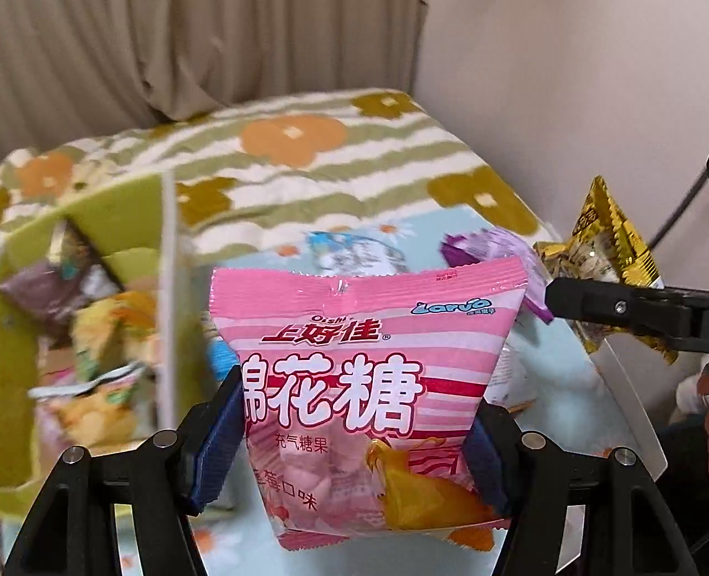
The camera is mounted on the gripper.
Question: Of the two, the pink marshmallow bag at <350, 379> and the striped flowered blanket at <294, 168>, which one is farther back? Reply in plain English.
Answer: Between the pink marshmallow bag at <350, 379> and the striped flowered blanket at <294, 168>, the more distant from the lens is the striped flowered blanket.

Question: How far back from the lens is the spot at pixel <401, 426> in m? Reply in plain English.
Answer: The spot at pixel <401, 426> is at a depth of 0.092 meters.

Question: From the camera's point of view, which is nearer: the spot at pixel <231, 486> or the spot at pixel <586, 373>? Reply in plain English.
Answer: Measured from the camera, the closer of the spot at pixel <231, 486> and the spot at pixel <586, 373> is the spot at pixel <231, 486>.

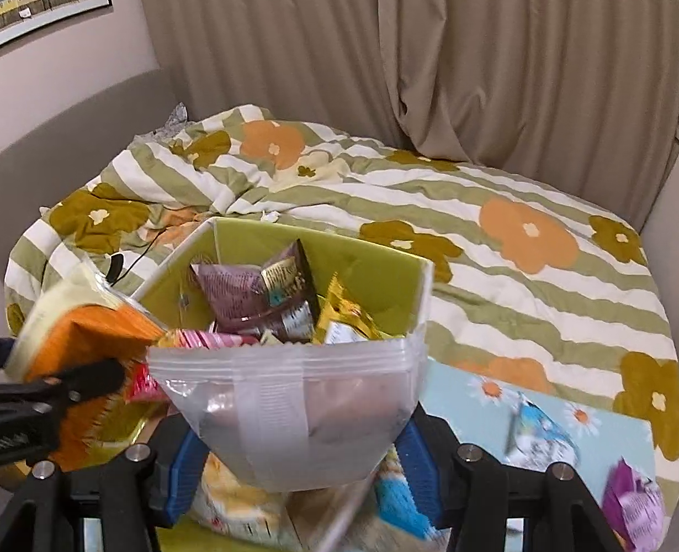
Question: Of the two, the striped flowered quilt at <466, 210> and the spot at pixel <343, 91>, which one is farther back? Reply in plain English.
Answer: Between the striped flowered quilt at <466, 210> and the spot at pixel <343, 91>, the more distant from the lens is the spot at pixel <343, 91>.

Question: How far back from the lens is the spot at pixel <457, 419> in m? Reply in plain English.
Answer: The spot at pixel <457, 419> is at a depth of 0.319 meters.

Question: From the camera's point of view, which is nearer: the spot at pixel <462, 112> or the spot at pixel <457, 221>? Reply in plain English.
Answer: Measured from the camera, the closer of the spot at pixel <462, 112> and the spot at pixel <457, 221> is the spot at pixel <457, 221>.

